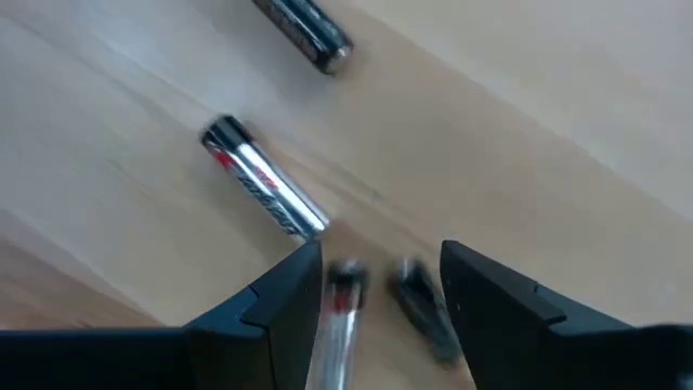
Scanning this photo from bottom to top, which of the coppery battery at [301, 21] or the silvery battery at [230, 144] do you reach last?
The coppery battery.
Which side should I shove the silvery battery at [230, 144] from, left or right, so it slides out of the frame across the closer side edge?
Right.
